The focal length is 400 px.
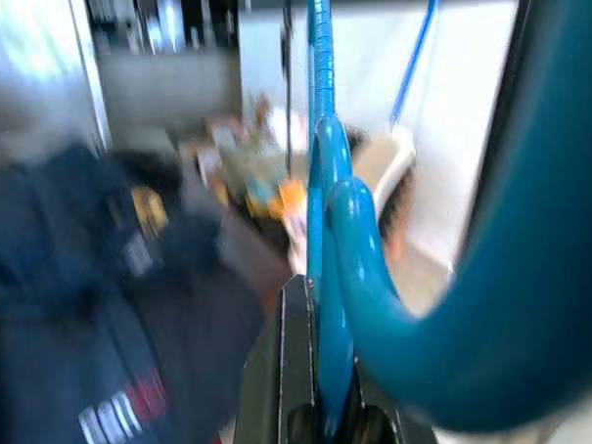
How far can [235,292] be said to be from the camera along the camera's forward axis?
0.402 meters

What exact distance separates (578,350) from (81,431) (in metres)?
0.292

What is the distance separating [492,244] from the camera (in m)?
0.045

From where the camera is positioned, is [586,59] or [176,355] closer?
[586,59]

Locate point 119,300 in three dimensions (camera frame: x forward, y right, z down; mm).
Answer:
(313, -139, 62)

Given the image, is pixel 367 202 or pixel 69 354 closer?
pixel 367 202

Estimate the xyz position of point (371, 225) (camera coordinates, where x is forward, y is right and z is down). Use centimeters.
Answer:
(6.6, 1.2, 0.1)

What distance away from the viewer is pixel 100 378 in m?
0.272

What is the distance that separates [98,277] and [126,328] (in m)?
0.046

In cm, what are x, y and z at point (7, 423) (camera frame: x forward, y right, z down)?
(23.3, -17.0, 11.9)

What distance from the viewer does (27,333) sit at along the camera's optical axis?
10.46 inches

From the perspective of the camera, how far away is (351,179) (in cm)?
7.3

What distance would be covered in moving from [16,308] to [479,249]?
1.031 ft

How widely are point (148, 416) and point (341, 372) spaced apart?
10.51 inches

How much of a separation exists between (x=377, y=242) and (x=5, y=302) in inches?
11.74

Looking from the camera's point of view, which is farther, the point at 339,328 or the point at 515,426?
the point at 339,328

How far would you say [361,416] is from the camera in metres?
0.064

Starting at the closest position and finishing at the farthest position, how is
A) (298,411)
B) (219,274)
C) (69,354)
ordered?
(298,411) < (69,354) < (219,274)

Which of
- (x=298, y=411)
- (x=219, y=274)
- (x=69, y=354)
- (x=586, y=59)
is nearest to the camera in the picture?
(x=586, y=59)

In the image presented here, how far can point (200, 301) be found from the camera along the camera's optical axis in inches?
14.47

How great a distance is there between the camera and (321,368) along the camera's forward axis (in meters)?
0.069

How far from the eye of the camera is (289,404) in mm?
65

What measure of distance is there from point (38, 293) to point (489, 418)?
1.024 feet
